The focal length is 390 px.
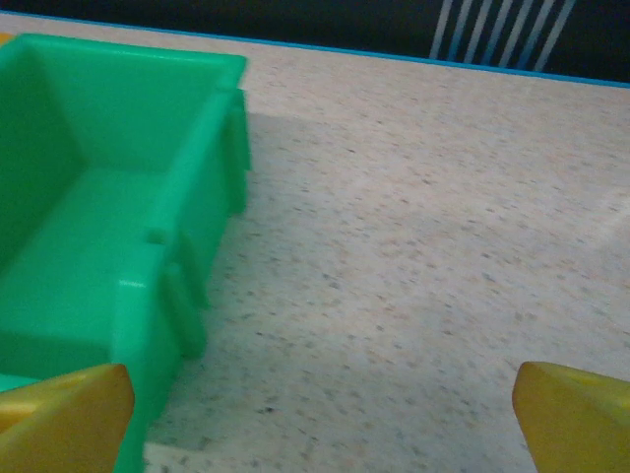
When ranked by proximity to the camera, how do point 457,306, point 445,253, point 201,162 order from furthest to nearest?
point 445,253
point 457,306
point 201,162

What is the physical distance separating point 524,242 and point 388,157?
106mm

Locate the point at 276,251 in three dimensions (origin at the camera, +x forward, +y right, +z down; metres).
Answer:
(0.214, -0.022, 0.006)

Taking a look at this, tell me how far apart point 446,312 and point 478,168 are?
0.417ft

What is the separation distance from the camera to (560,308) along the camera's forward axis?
199mm

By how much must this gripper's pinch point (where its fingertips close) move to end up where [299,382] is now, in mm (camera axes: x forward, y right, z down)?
(74, -9, 27)

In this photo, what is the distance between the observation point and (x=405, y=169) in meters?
0.267

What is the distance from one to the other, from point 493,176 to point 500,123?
0.242ft

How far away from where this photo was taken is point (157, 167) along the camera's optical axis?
0.244 metres

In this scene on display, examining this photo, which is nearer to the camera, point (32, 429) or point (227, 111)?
point (32, 429)

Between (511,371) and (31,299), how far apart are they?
0.227 meters

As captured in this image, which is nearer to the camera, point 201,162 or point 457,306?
point 201,162

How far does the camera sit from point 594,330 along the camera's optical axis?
0.627ft

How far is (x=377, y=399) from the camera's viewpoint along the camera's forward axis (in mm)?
164

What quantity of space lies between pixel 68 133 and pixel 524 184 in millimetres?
289

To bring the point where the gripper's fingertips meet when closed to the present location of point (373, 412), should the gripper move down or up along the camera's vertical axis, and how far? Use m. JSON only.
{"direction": "down", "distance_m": 0.037}

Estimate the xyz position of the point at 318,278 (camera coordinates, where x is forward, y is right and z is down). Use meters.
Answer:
(0.203, 0.001, 0.020)

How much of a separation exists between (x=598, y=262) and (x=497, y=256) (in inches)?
2.34

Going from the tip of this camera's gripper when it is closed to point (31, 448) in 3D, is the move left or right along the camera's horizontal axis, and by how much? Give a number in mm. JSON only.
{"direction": "left", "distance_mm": 48}

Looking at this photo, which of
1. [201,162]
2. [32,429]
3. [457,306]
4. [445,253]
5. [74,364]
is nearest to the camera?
[32,429]

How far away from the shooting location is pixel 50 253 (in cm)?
19.9

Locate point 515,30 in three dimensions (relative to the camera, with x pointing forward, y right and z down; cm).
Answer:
(37.8, 19.7, -20.9)

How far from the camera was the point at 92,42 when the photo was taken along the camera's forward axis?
7.71 inches

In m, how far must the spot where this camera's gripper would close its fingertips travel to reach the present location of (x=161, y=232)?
0.066

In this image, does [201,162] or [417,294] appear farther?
[417,294]

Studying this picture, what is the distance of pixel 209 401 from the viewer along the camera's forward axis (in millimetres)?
160

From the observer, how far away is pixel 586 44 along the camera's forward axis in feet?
1.248
